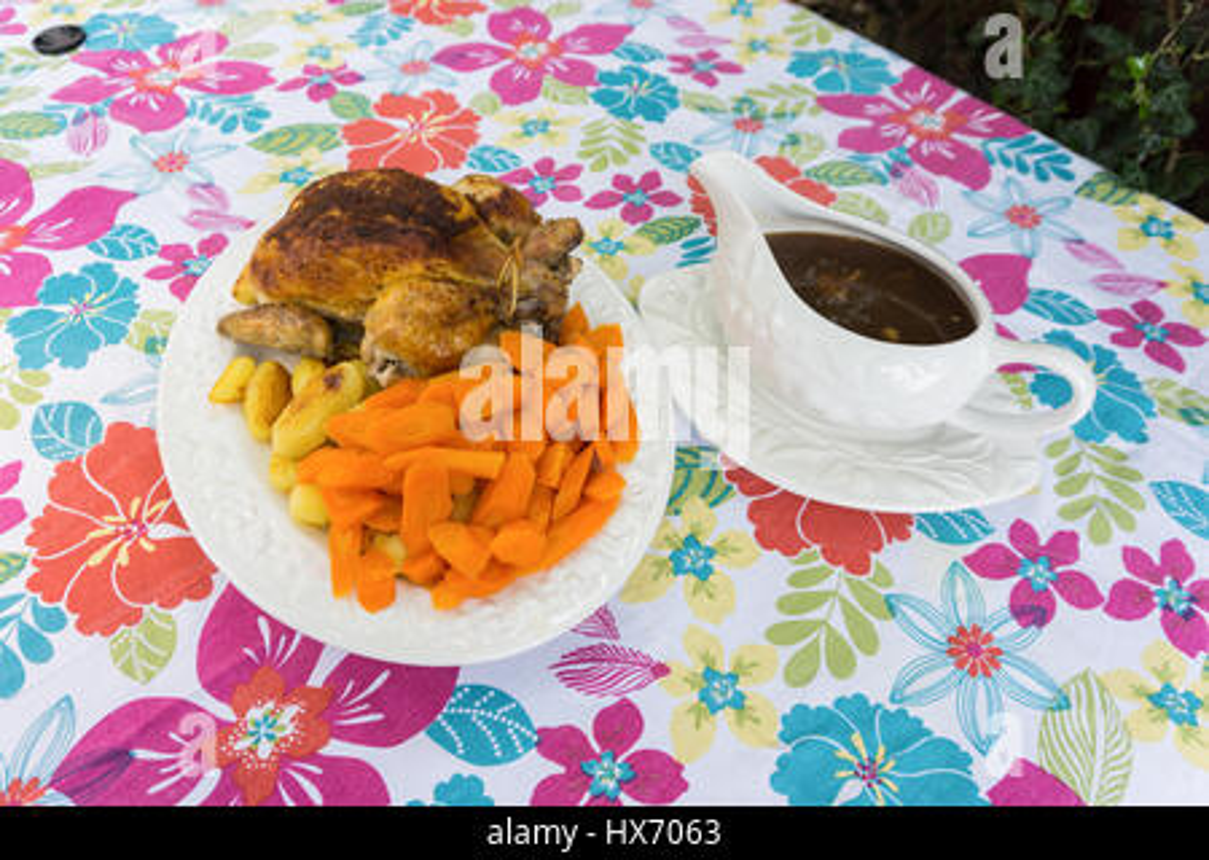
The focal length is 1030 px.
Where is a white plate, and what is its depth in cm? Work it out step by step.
Position in the image: (299, 552)
Edge pixels: (165, 455), (638, 557)
Size in pixels = √((638 − 165)² + (557 − 455)²) = 484 px
Actual size ≈ 22.2 cm
Depth = focal length × actual size / size in pixels = 1030 × 22.2 / 484 = 47.2 cm
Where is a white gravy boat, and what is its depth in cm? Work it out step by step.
Position in the image: (853, 356)
Edge pixels: (691, 173), (1051, 431)
Size in pixels = √((1051 − 691)² + (431 − 173)²) = 443 px
Actual size ≈ 22.2 cm
Depth = focal length × actual size / size in pixels = 1030 × 22.2 / 443 = 51.6 cm
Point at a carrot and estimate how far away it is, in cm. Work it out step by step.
Position in the image: (452, 460)
Edge pixels: (388, 458), (503, 463)
Size in pixels = √((503 − 388)² + (463 − 458)²) = 115 px
Actual size ≈ 5.3 cm
Depth = focal length × actual size / size in pixels = 1030 × 5.3 / 115 = 47.5 cm
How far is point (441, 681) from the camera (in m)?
0.479
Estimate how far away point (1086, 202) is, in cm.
73.1
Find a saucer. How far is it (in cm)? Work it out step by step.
Position in the image: (820, 442)
Edge pixels: (640, 310), (1024, 493)
Size in pixels = √((1024 − 640)² + (493 − 310)²) = 425 px
Actual size ≈ 22.2 cm
Depth = focal length × actual size / size in pixels = 1030 × 22.2 / 425 = 53.8 cm
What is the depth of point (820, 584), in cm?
52.4
